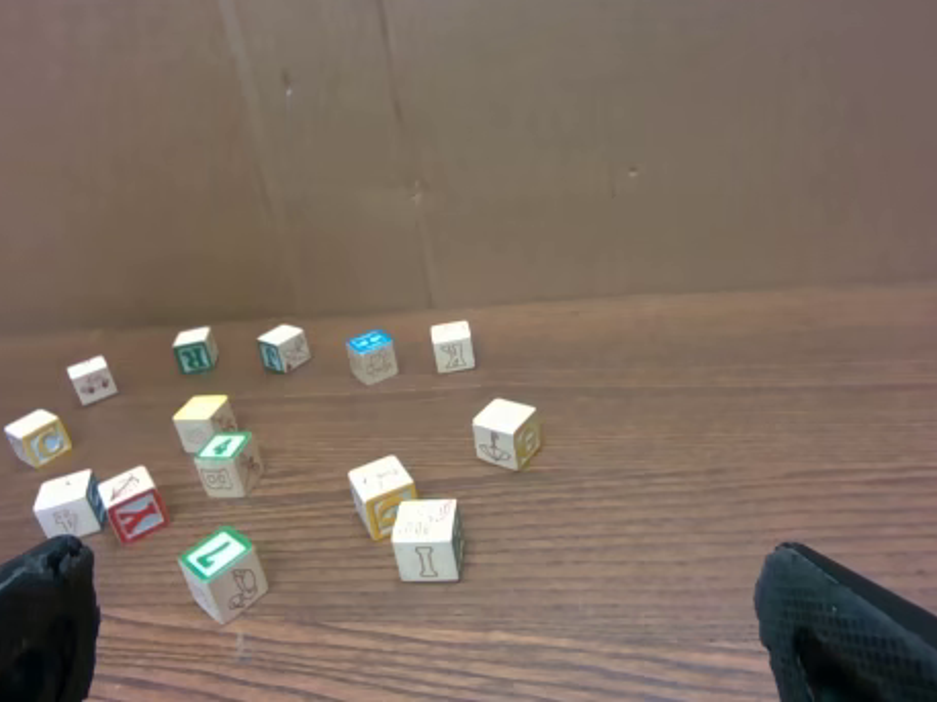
Which direction of camera yaw, left or right, would bring the wooden cube seen at (x=217, y=565) closer to the middle of the image?
Left.
If air were blown at the wooden cube seen at (x=217, y=565) from the outside inward toward the photo's middle, which way would the wooden cube seen at (x=217, y=565) be pushed, right or left?
Right.
